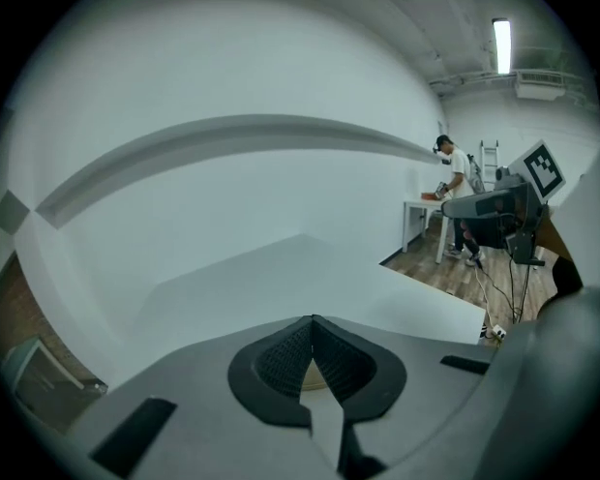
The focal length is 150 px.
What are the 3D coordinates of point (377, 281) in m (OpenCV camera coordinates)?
(0.268, 0.142, 0.457)

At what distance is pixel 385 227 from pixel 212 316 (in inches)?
72.87

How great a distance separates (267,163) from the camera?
0.870m

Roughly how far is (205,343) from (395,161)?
2.252 meters

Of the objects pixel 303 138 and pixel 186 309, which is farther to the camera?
pixel 303 138

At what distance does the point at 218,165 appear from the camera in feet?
2.428

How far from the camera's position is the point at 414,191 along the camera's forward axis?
1.864m

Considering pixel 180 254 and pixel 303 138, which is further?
pixel 303 138

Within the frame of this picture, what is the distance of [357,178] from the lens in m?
1.251

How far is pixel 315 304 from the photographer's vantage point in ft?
1.390

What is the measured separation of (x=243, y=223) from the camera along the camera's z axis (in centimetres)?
88.2

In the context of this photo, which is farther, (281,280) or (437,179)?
(437,179)

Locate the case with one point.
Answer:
[310, 379]

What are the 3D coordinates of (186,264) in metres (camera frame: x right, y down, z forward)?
(-0.686, 0.144, 0.760)

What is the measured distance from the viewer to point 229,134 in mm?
721

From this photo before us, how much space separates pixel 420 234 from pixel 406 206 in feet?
3.312

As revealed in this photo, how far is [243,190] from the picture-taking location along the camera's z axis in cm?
83.9

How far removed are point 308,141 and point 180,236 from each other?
1.045m
